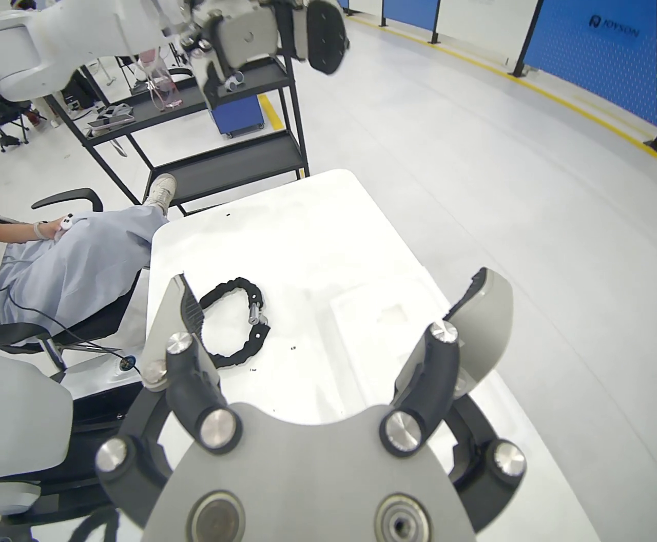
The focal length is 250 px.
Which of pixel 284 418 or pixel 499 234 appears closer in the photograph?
pixel 284 418

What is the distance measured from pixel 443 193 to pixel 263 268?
136.8cm

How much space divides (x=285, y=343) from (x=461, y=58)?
12.794 feet

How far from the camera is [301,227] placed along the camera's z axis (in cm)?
62.6

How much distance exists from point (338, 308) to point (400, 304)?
11.7 centimetres

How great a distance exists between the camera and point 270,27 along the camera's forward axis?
0.724ft

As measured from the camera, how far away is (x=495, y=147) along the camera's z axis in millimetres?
1699

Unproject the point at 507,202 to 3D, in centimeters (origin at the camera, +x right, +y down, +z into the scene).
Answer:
(112.0, -32.7, 139.5)

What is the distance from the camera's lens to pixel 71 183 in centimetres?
202.5

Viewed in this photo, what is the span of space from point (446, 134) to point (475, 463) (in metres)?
2.279

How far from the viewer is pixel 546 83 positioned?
2194 millimetres

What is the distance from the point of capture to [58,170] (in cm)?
219.6

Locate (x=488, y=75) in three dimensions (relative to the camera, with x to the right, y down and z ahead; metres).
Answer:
(1.810, -1.936, 2.422)

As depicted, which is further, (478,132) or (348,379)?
(478,132)

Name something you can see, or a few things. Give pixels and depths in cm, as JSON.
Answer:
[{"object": "foam block", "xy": [389, 312], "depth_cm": 44.8}, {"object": "black shelf cart", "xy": [220, 164], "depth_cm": 120.2}, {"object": "seated person", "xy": [77, 257], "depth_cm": 59.0}]

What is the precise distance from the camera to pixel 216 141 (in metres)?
2.172

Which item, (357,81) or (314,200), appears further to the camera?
(357,81)

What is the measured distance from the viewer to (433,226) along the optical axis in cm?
136.2
